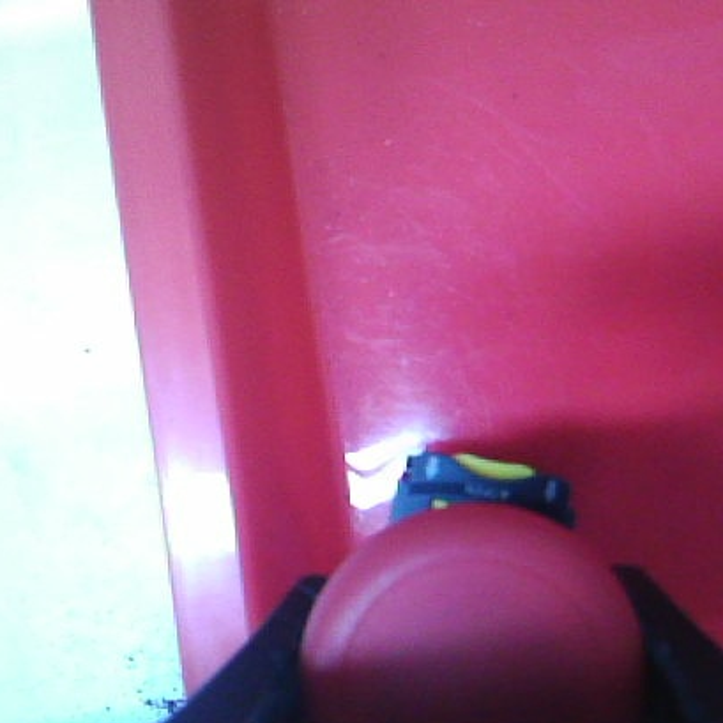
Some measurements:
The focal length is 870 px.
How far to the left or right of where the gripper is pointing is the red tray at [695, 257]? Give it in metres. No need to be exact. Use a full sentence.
The sideways correction needed to align the end effector with the red tray at [695, 257] is 0.04 metres to the right.
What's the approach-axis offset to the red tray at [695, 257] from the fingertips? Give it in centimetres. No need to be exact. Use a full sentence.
Looking down the gripper's axis, the fingertips are behind the red tray at [695, 257] by 7 centimetres.
